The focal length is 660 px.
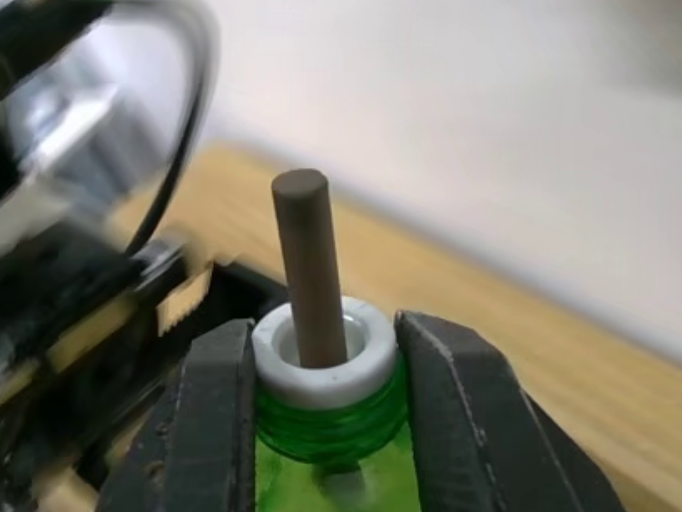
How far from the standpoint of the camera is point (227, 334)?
0.287ft

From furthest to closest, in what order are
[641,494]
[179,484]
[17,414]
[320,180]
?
1. [641,494]
2. [17,414]
3. [320,180]
4. [179,484]

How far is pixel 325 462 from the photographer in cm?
9.2

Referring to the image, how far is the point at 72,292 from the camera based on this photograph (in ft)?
0.461

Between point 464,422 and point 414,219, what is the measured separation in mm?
391

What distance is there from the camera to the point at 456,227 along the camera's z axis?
1.384ft

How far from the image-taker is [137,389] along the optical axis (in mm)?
156

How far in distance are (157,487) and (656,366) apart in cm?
27.4

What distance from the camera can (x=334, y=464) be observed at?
0.092 m

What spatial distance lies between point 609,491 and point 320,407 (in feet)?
0.120

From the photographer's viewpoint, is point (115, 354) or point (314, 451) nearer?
point (314, 451)

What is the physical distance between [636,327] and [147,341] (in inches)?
10.49

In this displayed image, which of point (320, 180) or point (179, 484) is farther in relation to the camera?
point (320, 180)

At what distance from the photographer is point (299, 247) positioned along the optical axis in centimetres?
8.6

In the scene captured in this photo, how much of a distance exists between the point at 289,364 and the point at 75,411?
75 millimetres

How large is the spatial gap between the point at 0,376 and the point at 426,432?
89mm

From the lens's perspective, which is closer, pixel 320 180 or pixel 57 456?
pixel 320 180

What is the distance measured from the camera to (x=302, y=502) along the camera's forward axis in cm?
9.5

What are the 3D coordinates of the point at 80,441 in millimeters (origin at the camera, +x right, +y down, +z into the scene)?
(-57, 41, 138)

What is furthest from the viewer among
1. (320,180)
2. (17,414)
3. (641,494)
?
(641,494)

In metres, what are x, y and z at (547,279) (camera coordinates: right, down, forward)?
(0.114, 0.014, 0.378)

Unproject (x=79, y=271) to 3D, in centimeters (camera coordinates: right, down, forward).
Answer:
(-6.1, 0.4, 14.5)

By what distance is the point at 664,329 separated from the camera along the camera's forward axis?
1.056 ft
